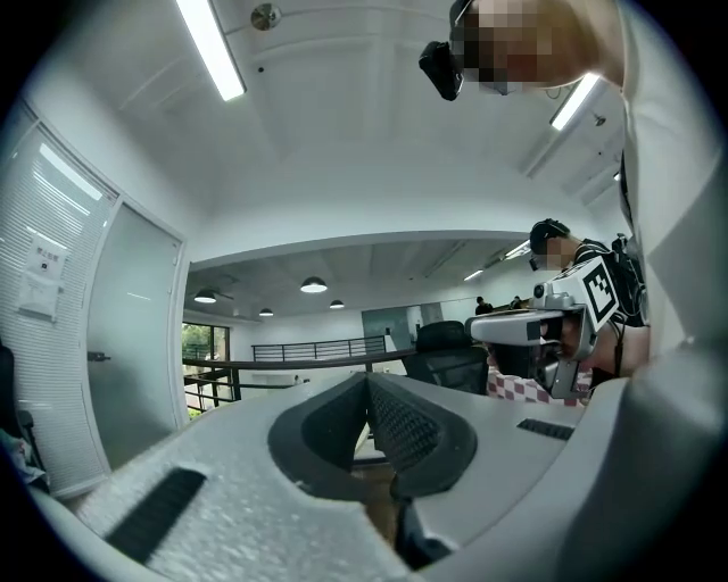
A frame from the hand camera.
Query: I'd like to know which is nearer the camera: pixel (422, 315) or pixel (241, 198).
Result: pixel (241, 198)
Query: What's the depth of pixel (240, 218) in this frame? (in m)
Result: 1.76
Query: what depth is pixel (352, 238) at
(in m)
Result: 1.73
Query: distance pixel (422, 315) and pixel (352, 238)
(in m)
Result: 6.69
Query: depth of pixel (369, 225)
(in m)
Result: 1.72
